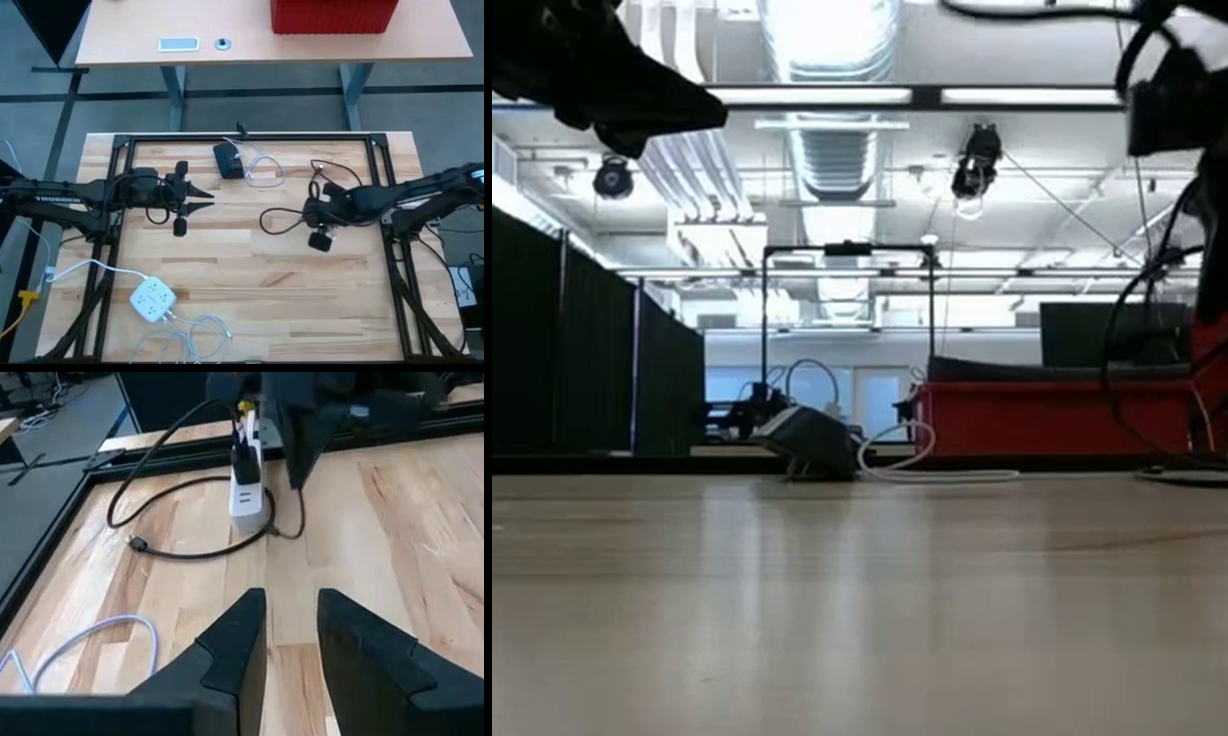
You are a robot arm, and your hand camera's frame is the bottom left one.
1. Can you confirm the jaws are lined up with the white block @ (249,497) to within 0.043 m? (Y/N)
N
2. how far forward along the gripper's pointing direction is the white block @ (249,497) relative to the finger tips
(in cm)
42.0 cm
